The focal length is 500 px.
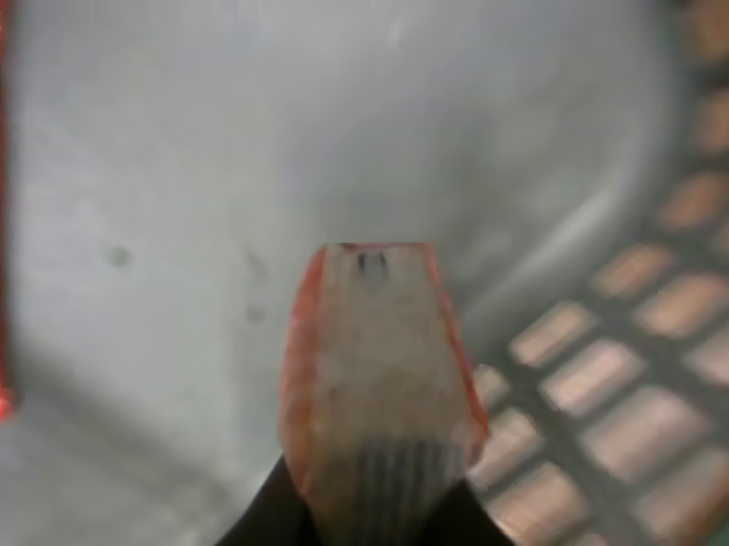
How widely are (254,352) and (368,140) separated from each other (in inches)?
3.25

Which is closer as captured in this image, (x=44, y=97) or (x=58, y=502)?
(x=44, y=97)

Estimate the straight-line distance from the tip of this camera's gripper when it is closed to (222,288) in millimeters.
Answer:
86

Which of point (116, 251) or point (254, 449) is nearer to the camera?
point (116, 251)

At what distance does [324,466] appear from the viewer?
0.211 feet

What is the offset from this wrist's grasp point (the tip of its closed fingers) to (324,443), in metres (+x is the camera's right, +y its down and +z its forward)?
(-0.005, -0.011, -0.030)

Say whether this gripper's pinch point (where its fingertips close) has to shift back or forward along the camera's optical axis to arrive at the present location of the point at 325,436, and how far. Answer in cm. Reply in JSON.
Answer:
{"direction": "back", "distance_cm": 3.0}

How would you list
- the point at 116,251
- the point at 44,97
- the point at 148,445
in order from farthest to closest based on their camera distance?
the point at 148,445, the point at 116,251, the point at 44,97

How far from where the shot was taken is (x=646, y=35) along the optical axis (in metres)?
0.137

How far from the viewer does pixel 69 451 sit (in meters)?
0.181

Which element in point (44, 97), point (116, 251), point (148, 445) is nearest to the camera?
point (44, 97)

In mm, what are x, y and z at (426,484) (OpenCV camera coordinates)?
(8, 28, 64)

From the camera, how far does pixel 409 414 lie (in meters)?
0.066

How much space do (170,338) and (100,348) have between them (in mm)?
23

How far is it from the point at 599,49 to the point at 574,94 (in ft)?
0.044

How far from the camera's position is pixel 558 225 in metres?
0.165

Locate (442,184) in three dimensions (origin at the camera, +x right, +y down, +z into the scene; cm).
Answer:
(2.5, -2.8, 15.5)

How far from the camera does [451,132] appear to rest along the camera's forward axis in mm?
148

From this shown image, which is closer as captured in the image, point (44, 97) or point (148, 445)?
point (44, 97)

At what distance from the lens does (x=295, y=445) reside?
0.223 feet

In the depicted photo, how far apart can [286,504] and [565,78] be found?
0.138m

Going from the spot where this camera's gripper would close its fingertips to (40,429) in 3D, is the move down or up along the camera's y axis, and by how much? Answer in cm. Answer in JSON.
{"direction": "down", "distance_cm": 2.3}

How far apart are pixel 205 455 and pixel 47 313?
77mm

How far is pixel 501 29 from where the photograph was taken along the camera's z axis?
137 mm

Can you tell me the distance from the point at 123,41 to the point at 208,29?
2.2 centimetres

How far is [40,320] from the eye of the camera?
0.159 m

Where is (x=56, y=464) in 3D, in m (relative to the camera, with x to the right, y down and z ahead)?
(-0.115, 0.072, 0.183)
